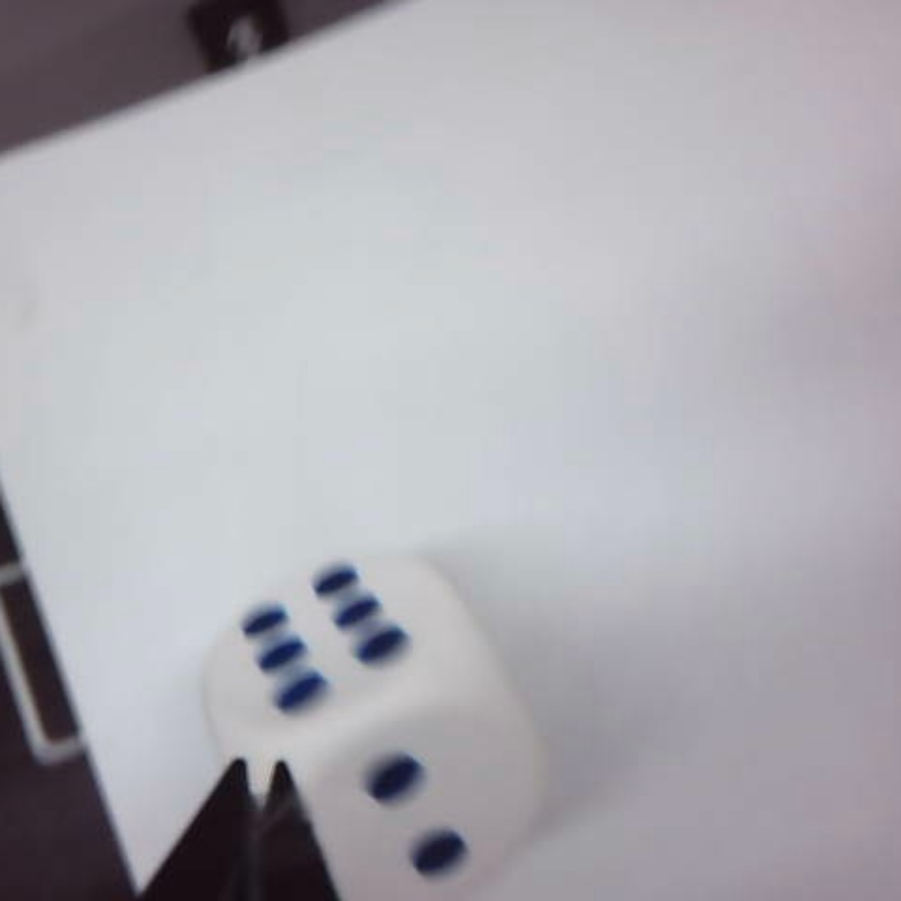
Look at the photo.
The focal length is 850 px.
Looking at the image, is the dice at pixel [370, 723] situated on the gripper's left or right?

right

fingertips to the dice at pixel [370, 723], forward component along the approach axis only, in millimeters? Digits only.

85

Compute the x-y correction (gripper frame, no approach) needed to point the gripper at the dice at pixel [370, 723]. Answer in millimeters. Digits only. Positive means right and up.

16, -79

